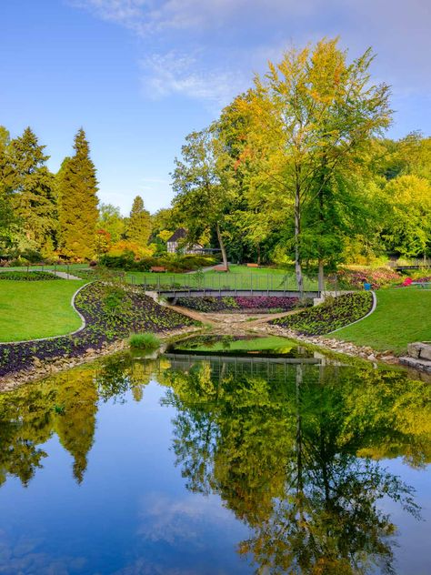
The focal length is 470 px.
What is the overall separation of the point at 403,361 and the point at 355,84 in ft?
66.5

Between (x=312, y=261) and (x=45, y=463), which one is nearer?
(x=45, y=463)

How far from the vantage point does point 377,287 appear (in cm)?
4525

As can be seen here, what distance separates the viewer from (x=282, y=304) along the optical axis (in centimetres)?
3969

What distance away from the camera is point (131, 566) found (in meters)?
6.32

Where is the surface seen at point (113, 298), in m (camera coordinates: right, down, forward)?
(-6.37, 0.71, 29.00)

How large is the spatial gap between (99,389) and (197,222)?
118 ft

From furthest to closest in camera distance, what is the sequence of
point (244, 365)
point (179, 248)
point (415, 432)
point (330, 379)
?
point (179, 248), point (244, 365), point (330, 379), point (415, 432)

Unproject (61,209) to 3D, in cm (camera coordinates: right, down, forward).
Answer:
(-2059, -1039, 6219)

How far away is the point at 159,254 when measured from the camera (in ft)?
208

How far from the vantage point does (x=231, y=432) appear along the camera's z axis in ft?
37.1

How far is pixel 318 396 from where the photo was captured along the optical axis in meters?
14.8

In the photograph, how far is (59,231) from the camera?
62000mm

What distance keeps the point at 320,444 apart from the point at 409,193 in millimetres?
59020

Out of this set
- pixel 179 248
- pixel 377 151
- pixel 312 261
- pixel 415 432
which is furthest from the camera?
pixel 179 248

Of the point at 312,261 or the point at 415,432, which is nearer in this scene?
the point at 415,432

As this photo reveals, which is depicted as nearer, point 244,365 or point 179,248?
point 244,365

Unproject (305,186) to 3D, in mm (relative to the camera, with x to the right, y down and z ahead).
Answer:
(6675, -7480, 34344)

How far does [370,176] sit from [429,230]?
3259 cm

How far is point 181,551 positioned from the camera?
6648 mm

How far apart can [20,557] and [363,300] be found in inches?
1114

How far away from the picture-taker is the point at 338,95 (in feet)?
103

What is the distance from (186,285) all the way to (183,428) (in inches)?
1225
